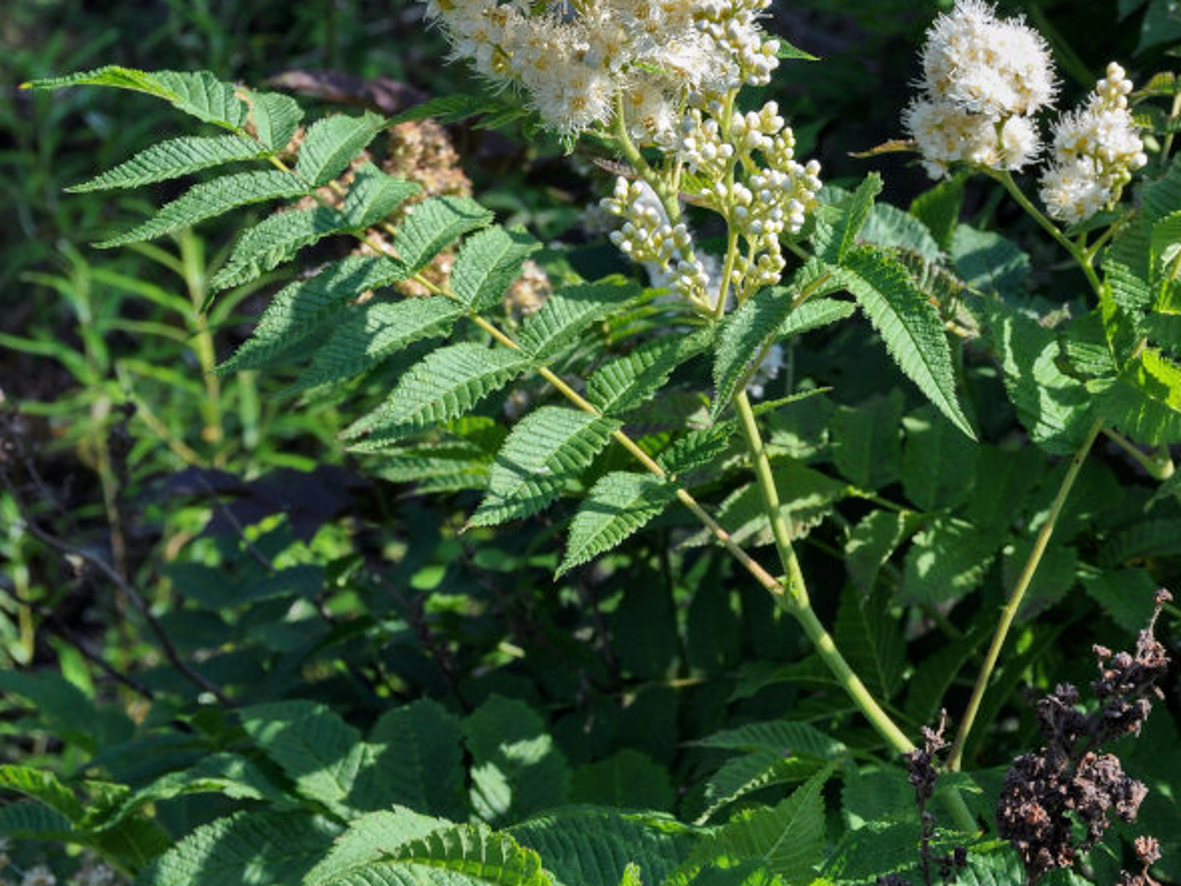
Find the depth of the small white flower at (1093, 153). No need to be exact.
28 inches.
Is the green stem at (801, 588) at less than 50 inches from the camera? (Y/N)
Y.
Depth estimate for the serrated green leaflet at (905, 325), please. No need to be exact.
26 inches.
Looking at this photo, what's the depth of the spot at pixel (1131, 399)? No need to be exact.
27 inches.
Measure how far the spot at pixel (865, 626) and the serrated green leaflet at (905, 325) are from each other. No need to be exact.
5 inches.
Can you estimate how far the small white flower at (1093, 153) is from the green stem at (801, 588)? No need to be exact.
5 inches.
I'm wondering how far the spot at pixel (1131, 399) is from the spot at pixel (945, 570). No need to be exact.
4 inches.
Camera-to-spot at pixel (945, 570) range? No need to be exact.
29 inches.
